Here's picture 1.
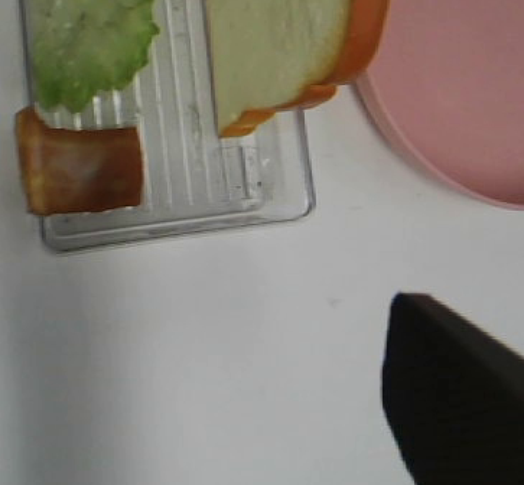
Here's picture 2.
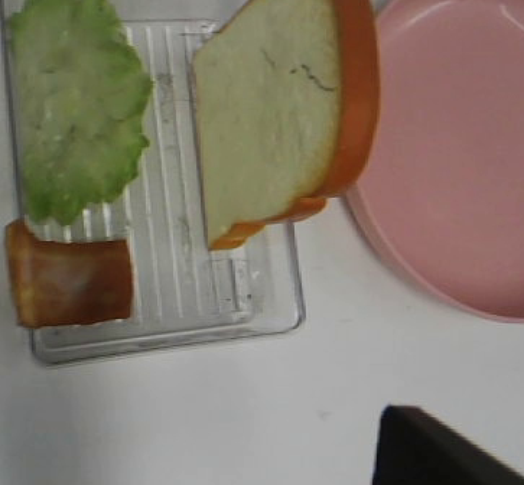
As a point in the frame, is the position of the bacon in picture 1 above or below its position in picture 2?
Above

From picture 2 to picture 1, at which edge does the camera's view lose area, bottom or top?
Top

